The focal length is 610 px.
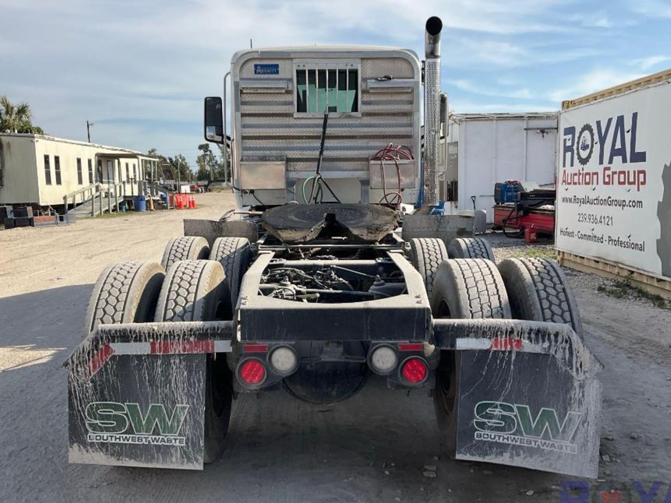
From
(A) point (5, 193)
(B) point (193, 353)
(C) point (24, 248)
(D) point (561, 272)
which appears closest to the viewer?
(B) point (193, 353)

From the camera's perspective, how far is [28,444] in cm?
413

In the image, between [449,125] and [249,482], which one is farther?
[449,125]

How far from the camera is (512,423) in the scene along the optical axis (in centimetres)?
320

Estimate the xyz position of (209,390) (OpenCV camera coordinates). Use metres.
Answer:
(-0.72, 0.79, 3.47)

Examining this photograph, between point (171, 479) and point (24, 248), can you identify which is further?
point (24, 248)

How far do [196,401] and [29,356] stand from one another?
12.3ft

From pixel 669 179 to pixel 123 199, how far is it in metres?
32.2

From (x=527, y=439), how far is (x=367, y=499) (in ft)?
3.06

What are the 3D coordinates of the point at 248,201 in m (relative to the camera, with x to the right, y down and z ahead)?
(-1.02, -0.58, 7.11)

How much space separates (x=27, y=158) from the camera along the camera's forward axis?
1012 inches

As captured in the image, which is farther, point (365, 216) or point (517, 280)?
point (365, 216)

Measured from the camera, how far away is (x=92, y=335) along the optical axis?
3282 millimetres

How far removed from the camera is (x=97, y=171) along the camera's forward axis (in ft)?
109

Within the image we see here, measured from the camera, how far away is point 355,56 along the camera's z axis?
263 inches

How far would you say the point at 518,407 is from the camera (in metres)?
3.19

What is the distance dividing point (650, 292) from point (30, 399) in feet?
27.5

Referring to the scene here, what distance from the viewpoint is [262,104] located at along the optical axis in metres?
6.71

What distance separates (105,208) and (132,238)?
15.0 metres

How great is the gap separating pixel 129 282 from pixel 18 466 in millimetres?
1338

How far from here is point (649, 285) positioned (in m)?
9.19

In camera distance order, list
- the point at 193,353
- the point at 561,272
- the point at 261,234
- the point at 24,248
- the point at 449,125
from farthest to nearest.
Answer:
the point at 449,125, the point at 24,248, the point at 261,234, the point at 561,272, the point at 193,353

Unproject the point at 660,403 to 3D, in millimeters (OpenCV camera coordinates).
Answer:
(2574, 1206, 4798)
